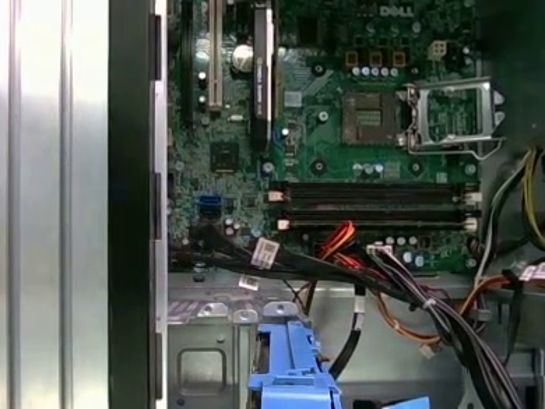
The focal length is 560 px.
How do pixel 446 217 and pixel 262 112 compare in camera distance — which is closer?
pixel 262 112

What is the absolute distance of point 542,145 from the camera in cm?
41.8

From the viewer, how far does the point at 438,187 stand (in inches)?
16.77

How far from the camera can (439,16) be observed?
0.442 m

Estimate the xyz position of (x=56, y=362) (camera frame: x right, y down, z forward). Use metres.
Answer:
(-0.165, 0.120, 0.409)

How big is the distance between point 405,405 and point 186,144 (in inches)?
10.03

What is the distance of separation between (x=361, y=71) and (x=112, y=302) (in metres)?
0.269

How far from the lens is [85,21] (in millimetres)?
436

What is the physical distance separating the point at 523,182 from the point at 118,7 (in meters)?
0.314

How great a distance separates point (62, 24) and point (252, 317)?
295mm

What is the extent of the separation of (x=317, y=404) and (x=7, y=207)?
36.4 cm

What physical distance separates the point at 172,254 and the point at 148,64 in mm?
157

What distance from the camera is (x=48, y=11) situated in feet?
1.427

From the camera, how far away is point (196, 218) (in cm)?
41.2

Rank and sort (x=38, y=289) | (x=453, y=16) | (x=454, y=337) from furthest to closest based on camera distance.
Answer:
(x=453, y=16) → (x=38, y=289) → (x=454, y=337)

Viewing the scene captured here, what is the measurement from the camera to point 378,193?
0.421 meters

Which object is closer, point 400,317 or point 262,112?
point 262,112

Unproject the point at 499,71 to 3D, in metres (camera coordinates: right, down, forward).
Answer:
(0.167, -0.097, 0.419)

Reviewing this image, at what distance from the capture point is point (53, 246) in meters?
0.417

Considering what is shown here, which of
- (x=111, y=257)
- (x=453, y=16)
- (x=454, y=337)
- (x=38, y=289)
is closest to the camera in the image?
(x=111, y=257)

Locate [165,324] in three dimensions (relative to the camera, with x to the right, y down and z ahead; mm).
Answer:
(-51, 57, 259)

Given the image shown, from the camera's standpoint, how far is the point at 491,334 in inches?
15.33

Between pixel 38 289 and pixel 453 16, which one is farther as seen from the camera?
pixel 453 16
